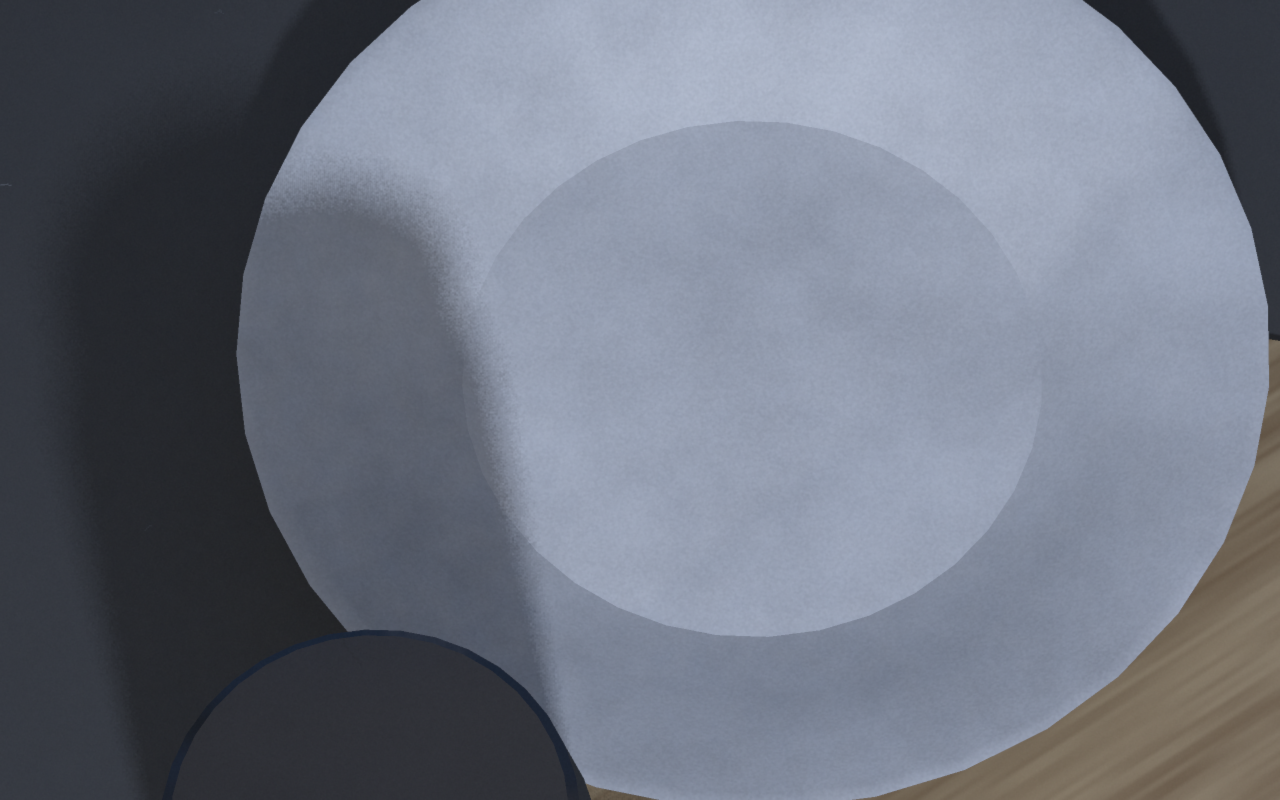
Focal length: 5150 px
how far away is point column 428, row 135 from the camera in this shot ~42 inches
Is point column 668, row 199 nearer than 30 inches to the camera or not? no
camera to the plate at column 759, row 371 distance pls ~41 inches
How far into the scene is point column 1234, row 463, counting from the camera? ~40 inches
20 inches: is point column 981, row 154 farther than that from the camera? yes
